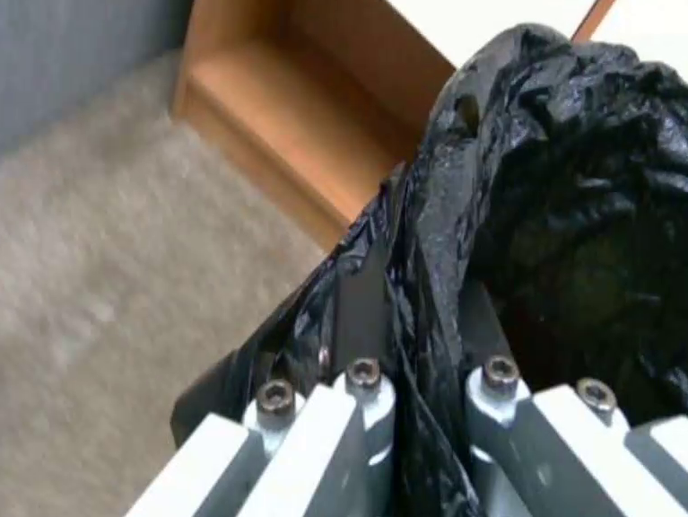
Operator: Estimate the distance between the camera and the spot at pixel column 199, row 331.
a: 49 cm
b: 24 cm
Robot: a: 49 cm
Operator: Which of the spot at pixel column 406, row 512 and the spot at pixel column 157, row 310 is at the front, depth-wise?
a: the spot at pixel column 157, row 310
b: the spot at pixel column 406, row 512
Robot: b: the spot at pixel column 406, row 512
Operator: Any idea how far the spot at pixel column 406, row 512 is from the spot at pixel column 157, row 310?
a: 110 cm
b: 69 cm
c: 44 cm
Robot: c: 44 cm
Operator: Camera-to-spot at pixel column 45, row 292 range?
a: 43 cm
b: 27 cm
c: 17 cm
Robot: a: 43 cm
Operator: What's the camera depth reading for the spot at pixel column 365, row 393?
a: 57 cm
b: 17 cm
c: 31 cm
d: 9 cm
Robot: d: 9 cm
